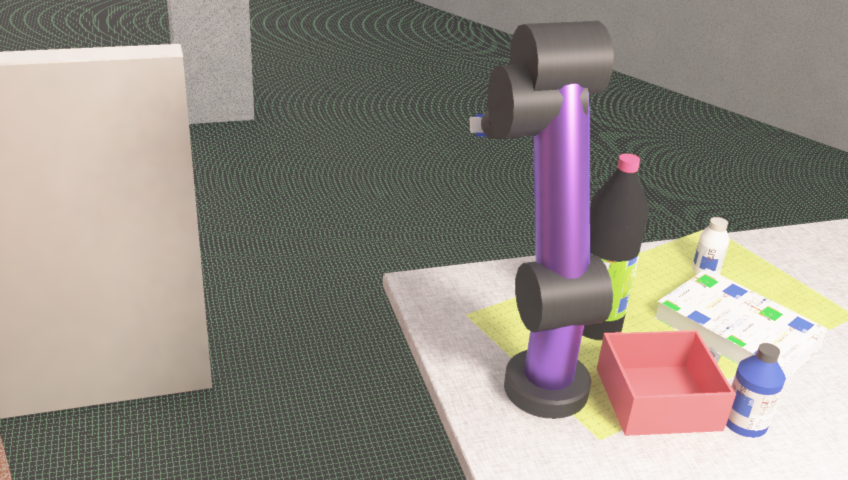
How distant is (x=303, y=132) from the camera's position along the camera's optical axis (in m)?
3.738

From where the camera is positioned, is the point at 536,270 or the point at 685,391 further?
the point at 685,391

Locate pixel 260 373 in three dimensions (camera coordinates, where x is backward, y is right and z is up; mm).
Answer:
(-2471, -448, -365)

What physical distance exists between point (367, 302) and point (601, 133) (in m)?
1.607

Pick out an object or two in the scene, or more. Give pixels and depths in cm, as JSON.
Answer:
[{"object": "bottle", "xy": [711, 247], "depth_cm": 161.4}]

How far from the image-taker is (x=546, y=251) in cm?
122.3

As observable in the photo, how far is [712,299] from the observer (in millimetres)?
1529

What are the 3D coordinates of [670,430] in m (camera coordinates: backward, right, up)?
(-1.296, 0.354, -0.274)

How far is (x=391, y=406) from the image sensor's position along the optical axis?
2.392 m

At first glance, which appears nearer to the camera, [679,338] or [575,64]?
[575,64]

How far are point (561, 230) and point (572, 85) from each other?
0.628 ft

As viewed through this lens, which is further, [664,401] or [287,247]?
[287,247]

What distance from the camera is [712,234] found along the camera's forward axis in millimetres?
1611

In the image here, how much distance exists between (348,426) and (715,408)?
4.022 ft

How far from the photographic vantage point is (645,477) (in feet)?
4.021

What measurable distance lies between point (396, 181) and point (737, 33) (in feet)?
5.792

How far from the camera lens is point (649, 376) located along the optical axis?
55.09 inches

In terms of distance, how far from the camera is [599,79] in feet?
3.844
